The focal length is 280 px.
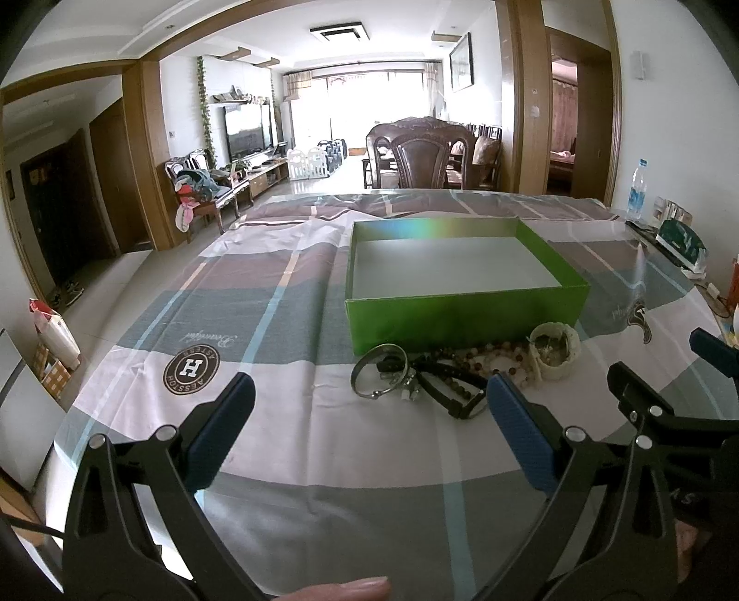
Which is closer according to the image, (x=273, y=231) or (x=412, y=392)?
(x=412, y=392)

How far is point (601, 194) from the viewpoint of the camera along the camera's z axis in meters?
2.233

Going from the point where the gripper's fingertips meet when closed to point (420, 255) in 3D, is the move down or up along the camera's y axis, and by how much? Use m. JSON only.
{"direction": "up", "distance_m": 0.092}

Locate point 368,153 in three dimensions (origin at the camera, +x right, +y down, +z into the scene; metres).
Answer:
(-0.004, -0.581, 1.086)

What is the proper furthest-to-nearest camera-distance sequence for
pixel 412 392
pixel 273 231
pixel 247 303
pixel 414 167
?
1. pixel 414 167
2. pixel 273 231
3. pixel 247 303
4. pixel 412 392

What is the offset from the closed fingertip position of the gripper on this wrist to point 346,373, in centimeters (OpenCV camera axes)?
(-2.4, 4.8, 15.3)

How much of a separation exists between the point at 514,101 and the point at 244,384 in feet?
8.576

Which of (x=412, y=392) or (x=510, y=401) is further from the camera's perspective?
(x=412, y=392)

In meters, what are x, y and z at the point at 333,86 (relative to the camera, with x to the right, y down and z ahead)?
(-0.739, -4.221, 4.682)

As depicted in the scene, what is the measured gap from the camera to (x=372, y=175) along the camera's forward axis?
44.39 inches

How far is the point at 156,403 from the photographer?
24.0cm

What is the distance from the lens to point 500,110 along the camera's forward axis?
223.1 centimetres

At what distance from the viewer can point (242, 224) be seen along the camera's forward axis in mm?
671

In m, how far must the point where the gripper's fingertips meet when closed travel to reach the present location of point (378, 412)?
0.135

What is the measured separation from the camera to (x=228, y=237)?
0.617 metres

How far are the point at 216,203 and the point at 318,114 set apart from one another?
3.649 meters

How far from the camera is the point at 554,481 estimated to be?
0.169 feet

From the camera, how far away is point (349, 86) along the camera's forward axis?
466.6cm

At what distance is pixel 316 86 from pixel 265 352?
6.231 metres

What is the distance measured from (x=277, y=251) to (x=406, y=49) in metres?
5.623

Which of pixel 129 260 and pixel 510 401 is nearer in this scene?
pixel 510 401

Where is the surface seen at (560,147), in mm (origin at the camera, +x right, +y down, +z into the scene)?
(3866, -2946, 4234)

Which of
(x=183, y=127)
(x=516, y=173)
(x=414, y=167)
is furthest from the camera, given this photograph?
(x=183, y=127)

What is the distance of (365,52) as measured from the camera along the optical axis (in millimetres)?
4024

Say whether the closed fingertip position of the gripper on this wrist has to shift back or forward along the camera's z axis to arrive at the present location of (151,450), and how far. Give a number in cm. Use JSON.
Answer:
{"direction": "back", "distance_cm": 7.9}

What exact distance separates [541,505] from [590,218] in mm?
824

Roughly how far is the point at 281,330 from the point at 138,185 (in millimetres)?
3469
